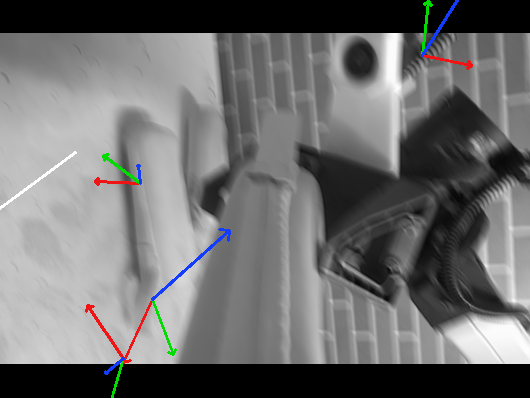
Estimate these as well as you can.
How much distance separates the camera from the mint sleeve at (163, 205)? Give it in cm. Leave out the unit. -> 40.2
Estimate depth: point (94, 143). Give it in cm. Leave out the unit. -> 36.1
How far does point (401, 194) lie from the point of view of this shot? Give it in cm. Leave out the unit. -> 20.7
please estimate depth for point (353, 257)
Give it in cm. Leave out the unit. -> 22.0
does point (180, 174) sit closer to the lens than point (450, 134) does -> no
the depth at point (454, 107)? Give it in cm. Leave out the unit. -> 26.8
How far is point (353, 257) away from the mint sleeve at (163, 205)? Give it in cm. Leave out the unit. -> 24.4
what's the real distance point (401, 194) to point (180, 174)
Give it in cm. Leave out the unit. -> 29.3
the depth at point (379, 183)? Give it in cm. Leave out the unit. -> 21.5
